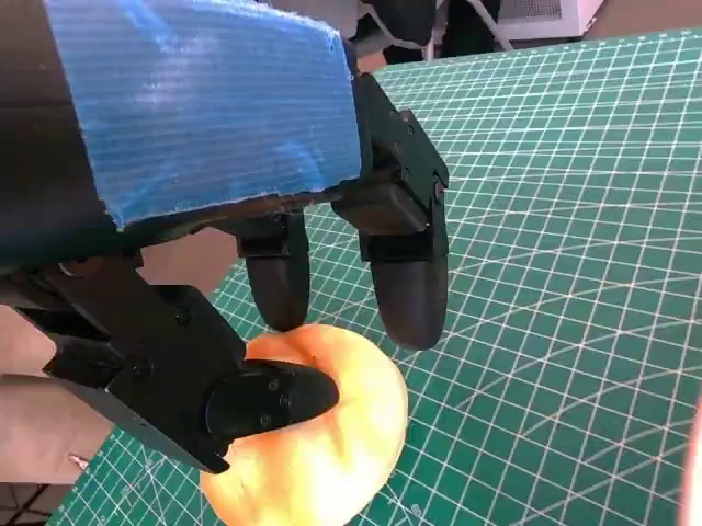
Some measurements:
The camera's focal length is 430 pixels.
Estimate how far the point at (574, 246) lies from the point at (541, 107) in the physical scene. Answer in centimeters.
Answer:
10.2 centimeters or so.
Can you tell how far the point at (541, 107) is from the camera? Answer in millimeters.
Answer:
244 millimeters.
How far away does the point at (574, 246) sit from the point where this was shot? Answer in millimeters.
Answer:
The depth is 184 millimeters.
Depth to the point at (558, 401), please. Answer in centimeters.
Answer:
Approximately 15.0 centimeters.
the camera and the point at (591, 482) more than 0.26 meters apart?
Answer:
Nope.
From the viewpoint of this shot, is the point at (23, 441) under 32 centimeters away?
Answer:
Nope.
